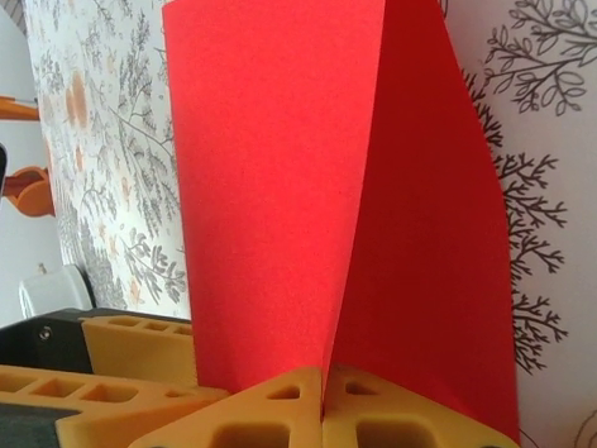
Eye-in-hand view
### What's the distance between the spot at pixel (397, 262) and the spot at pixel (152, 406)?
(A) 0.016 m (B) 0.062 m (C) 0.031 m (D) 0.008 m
B

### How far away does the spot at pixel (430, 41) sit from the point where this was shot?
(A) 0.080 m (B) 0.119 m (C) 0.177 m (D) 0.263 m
A

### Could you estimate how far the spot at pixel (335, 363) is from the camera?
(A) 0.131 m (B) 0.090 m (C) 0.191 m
B

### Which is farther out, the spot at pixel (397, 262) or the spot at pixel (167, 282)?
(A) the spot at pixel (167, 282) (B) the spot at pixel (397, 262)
A

